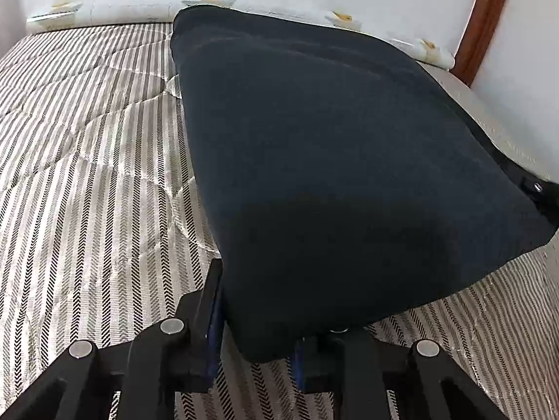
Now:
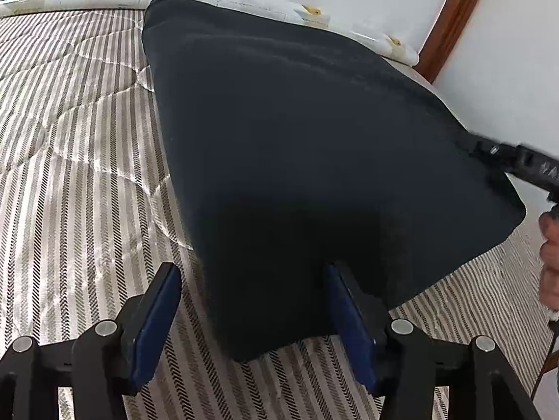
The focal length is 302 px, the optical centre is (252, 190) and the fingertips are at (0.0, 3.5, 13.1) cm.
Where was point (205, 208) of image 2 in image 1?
[229, 209]
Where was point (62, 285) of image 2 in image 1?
[77, 281]
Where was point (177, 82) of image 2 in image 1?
[204, 87]
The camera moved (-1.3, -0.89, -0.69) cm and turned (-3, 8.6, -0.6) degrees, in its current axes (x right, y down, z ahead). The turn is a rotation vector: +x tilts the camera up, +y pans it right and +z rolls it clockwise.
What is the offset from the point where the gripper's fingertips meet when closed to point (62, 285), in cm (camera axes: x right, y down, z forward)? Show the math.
Match in image 1: (77, 281)
Lens distortion: too large to triangulate
Depth by eye: about 12.6 cm
Right of the camera: about -9.7 cm
Down from the camera: about 4.8 cm
Offset = (right, down, depth) - fingertips = (-9.7, 4.8, 12.6) - (0.0, 3.5, 13.1) = (-9.7, 1.3, -0.5) cm
Between the fingers? no
